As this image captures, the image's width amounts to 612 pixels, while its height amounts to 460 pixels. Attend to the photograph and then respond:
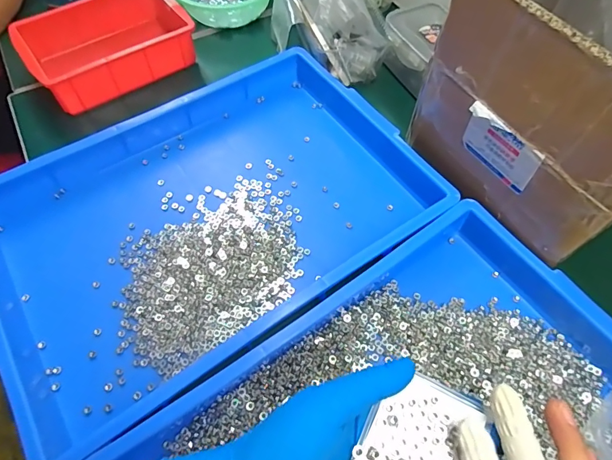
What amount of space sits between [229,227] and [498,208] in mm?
271

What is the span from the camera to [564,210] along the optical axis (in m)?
0.34

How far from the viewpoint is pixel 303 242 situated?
43.1 centimetres

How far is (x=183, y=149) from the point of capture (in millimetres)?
494

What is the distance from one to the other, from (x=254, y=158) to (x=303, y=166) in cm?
5.9

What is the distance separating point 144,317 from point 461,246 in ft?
1.06

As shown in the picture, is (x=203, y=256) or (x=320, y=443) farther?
(x=203, y=256)

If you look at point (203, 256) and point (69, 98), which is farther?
point (69, 98)

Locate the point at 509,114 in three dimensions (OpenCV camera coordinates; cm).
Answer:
(16.8, -9.6, 33.9)

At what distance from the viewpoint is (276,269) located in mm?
413

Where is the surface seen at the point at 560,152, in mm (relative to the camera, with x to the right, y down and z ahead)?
(195, -60, 316)

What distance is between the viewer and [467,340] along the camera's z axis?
37.7 centimetres

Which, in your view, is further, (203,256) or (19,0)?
(19,0)

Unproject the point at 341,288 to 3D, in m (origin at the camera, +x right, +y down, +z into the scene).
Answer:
(0.031, 0.051, 0.365)

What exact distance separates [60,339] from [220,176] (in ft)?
0.73

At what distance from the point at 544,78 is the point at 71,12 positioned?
21.96 inches

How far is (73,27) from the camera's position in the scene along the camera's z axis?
21.11 inches

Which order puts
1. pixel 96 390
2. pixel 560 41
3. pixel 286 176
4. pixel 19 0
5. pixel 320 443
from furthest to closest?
pixel 19 0
pixel 286 176
pixel 96 390
pixel 560 41
pixel 320 443

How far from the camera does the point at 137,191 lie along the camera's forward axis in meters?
0.46

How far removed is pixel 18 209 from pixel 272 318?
302 millimetres

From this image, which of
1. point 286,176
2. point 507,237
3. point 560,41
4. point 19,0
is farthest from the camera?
point 19,0

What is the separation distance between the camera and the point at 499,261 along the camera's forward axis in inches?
16.53

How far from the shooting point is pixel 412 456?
0.22 meters
